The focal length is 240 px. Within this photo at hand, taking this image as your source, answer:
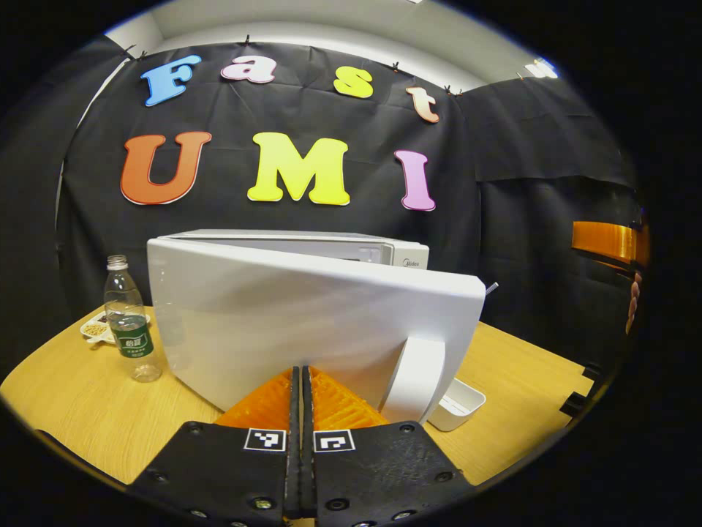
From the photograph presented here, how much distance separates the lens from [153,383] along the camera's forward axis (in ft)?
0.662

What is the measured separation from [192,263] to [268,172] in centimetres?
59.6

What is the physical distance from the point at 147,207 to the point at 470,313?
0.763 meters

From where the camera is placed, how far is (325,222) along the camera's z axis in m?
0.741

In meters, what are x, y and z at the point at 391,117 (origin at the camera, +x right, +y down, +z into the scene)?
(0.207, -0.693, 0.803)

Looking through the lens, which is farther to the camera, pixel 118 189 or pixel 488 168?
pixel 488 168

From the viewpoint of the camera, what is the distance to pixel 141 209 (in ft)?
1.490

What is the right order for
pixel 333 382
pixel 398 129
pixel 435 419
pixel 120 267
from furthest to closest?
pixel 398 129 > pixel 435 419 > pixel 120 267 > pixel 333 382

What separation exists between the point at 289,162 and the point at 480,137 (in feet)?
3.464

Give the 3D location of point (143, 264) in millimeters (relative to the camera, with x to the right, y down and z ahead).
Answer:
(-588, 1, 477)

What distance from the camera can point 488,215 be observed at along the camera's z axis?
94.3 centimetres

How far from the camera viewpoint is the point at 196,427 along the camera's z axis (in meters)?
0.051

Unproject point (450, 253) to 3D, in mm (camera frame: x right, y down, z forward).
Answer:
(423, -47, 928)

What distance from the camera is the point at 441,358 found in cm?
10.7

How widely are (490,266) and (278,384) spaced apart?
3.578 ft

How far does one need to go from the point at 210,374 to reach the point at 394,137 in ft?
3.298

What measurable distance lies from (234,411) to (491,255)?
3.721 feet

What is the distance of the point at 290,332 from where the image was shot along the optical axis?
13.9 cm

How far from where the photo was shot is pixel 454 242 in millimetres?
930

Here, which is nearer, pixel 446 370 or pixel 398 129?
pixel 446 370

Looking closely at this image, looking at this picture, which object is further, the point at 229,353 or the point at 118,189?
the point at 118,189

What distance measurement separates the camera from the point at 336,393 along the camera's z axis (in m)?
0.105

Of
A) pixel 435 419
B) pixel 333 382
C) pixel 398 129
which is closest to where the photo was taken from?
pixel 333 382
